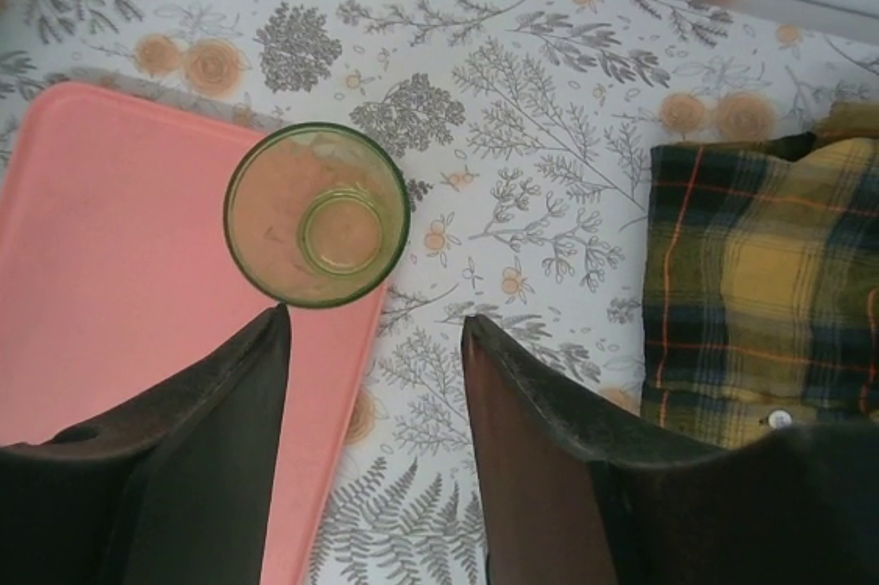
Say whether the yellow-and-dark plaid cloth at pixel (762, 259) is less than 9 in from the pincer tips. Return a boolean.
false
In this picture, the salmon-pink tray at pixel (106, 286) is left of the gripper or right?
Relative to my fingers, the salmon-pink tray at pixel (106, 286) is on my left.
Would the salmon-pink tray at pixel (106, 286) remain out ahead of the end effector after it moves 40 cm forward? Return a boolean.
false
